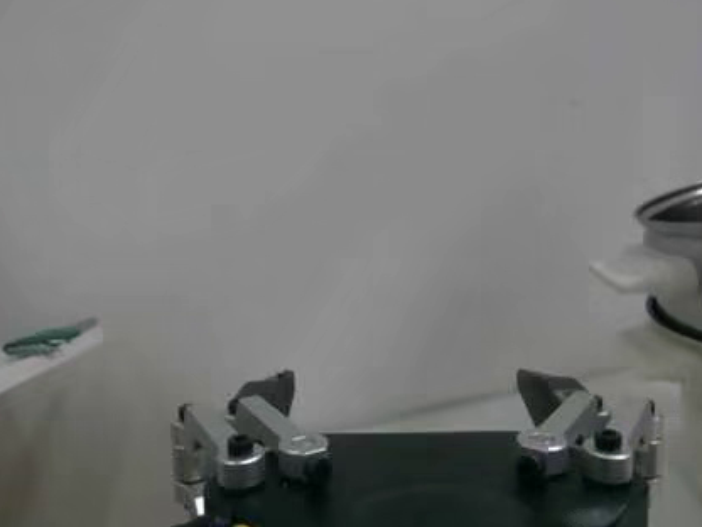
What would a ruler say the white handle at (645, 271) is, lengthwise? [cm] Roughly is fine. 7
